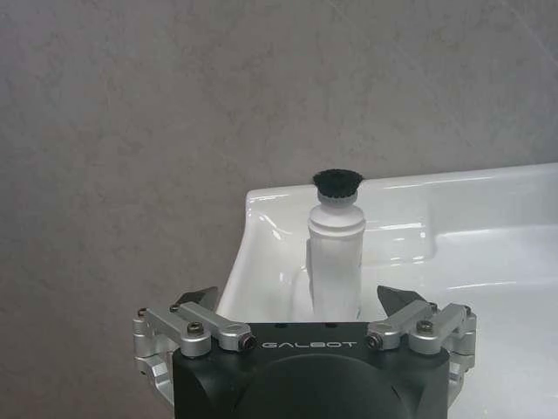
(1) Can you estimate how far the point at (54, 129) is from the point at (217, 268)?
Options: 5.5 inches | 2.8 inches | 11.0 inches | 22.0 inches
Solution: 11.0 inches
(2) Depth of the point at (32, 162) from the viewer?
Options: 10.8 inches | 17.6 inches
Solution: 17.6 inches
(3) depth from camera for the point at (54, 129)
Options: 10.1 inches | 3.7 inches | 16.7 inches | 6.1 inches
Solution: 16.7 inches
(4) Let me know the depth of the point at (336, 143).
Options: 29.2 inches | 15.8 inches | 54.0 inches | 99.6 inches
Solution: 15.8 inches
